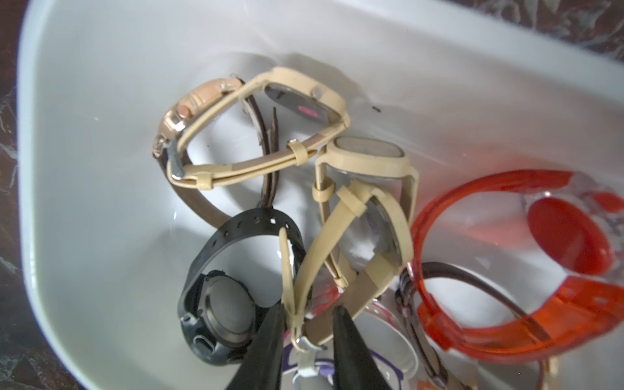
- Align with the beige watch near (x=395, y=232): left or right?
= right
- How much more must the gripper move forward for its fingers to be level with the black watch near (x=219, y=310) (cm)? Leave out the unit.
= 1.3
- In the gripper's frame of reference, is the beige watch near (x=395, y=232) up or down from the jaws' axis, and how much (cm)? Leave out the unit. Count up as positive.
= 3.5
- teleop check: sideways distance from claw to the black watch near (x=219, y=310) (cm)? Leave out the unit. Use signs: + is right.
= -4.5
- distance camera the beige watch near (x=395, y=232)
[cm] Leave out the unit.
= 8.8
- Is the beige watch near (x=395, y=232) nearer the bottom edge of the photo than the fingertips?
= no
